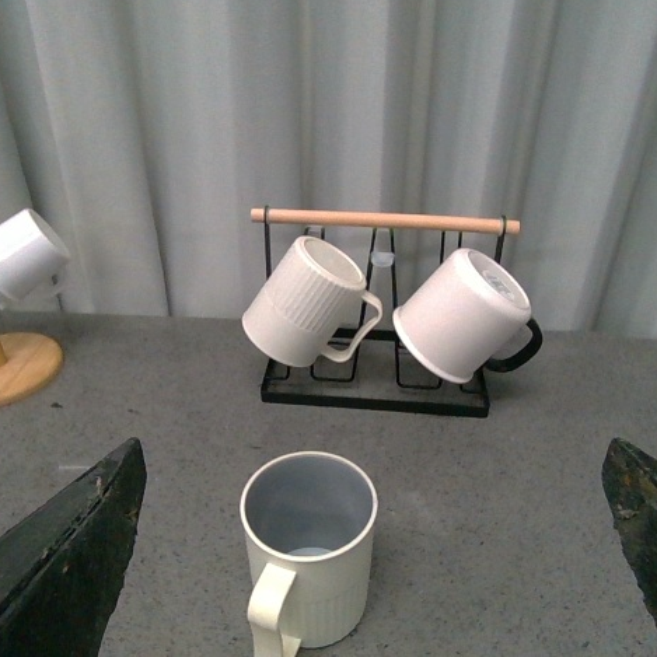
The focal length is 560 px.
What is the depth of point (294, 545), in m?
0.407
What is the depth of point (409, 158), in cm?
62.4
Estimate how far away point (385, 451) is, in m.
0.503
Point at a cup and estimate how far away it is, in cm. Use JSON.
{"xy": [308, 509], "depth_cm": 38.9}
